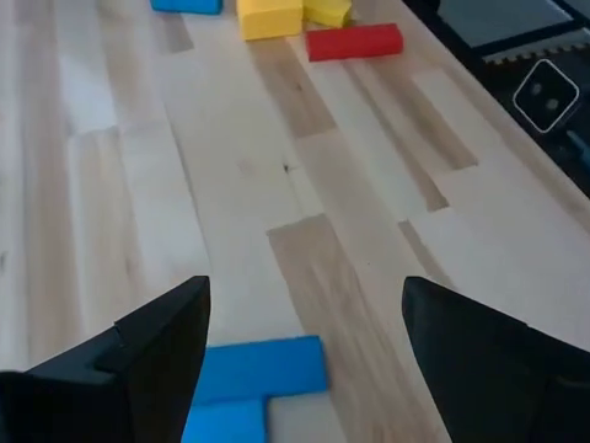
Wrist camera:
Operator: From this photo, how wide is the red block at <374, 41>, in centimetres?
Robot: Somewhere near 2.9 cm.
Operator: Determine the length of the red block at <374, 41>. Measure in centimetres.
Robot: About 8.9 cm.
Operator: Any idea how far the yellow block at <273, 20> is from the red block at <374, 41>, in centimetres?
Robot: I get 9.9 cm.
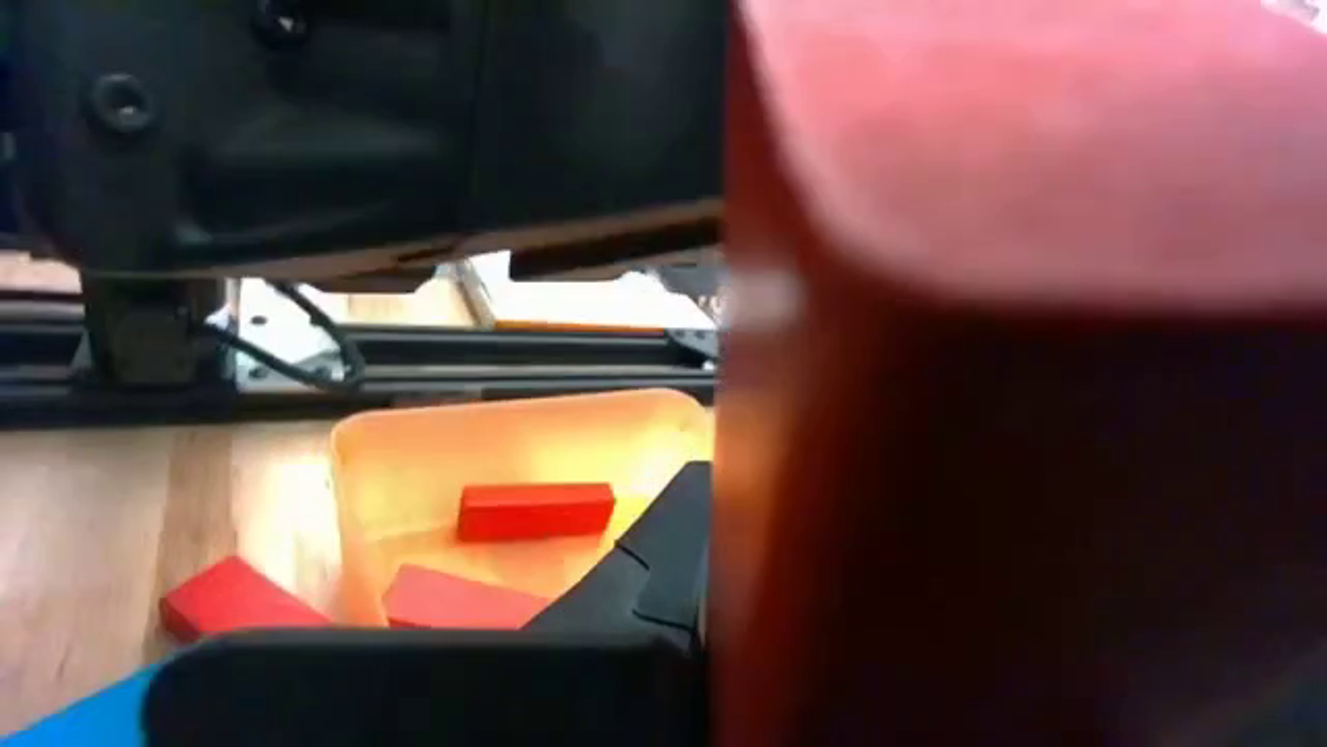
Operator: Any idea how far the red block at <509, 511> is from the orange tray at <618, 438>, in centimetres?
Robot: I get 7.3 cm.
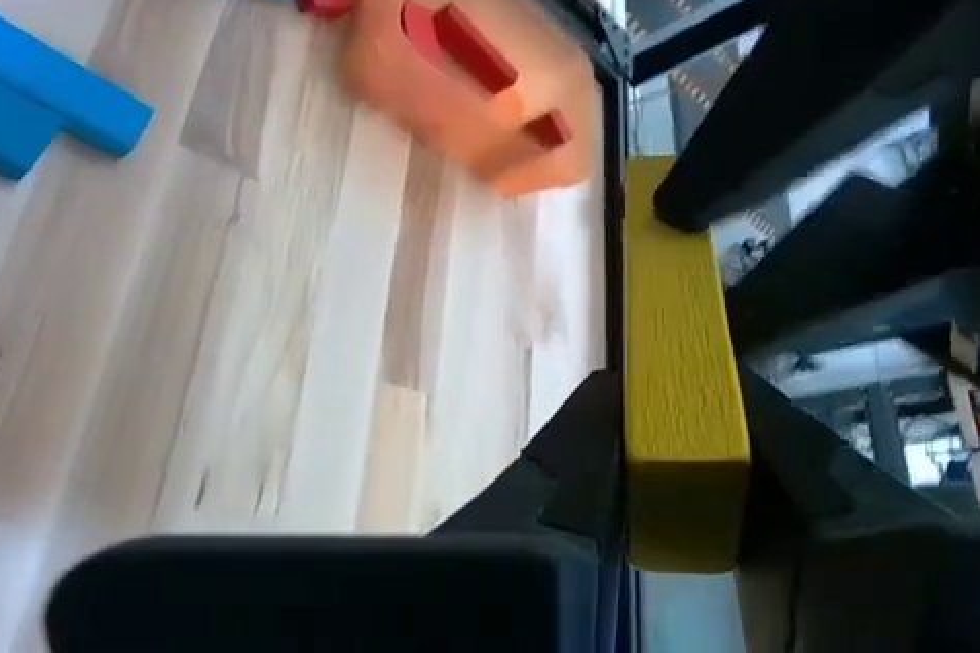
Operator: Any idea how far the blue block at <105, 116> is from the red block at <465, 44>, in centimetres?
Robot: I get 27.2 cm.
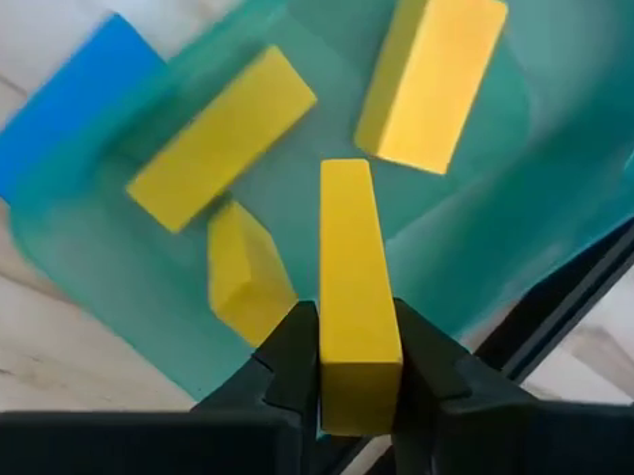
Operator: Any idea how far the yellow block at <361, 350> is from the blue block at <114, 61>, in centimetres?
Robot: I get 12.7 cm.
